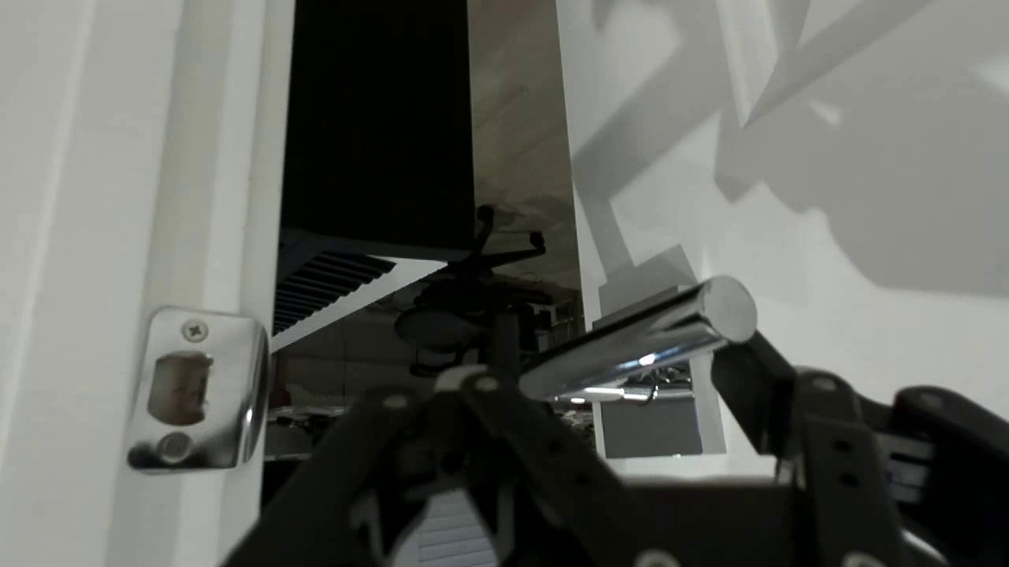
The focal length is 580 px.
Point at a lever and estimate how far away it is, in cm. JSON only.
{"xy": [642, 339], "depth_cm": 17.3}
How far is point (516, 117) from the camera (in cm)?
220.7
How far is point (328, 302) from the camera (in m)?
0.90
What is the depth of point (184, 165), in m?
0.23
